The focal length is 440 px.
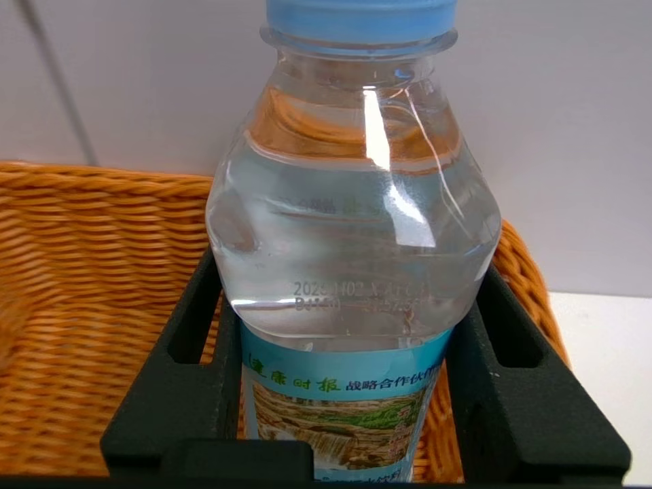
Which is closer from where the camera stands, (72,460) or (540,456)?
(540,456)

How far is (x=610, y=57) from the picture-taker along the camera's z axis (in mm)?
174

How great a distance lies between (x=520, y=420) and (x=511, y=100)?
5.75 inches

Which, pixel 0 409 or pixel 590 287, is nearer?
pixel 0 409

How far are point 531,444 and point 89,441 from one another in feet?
0.689

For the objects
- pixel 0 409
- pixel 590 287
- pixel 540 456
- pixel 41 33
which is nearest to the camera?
pixel 540 456

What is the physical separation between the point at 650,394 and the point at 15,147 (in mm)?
365

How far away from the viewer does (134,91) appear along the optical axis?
176 mm

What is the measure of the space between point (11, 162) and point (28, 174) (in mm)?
13

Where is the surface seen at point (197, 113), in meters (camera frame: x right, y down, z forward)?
(-0.055, -0.056, 0.186)

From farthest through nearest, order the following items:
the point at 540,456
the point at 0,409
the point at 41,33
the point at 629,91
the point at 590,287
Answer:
1. the point at 590,287
2. the point at 0,409
3. the point at 629,91
4. the point at 41,33
5. the point at 540,456

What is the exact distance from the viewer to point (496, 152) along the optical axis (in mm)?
209

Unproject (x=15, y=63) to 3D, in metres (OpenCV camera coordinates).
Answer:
(-0.121, -0.071, 0.165)

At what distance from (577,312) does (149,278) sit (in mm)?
271

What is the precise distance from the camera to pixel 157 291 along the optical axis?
0.251 meters

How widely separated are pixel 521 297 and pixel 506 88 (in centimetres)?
8.6

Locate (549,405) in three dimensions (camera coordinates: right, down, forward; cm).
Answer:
(4.1, 3.0, 8.3)

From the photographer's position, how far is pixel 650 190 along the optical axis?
0.235m

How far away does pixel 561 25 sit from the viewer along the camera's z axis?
0.534ft

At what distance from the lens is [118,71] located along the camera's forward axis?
16.9 cm

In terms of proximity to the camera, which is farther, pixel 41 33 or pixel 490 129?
pixel 490 129

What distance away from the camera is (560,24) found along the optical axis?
16.2 centimetres

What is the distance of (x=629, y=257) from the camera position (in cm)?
28.1
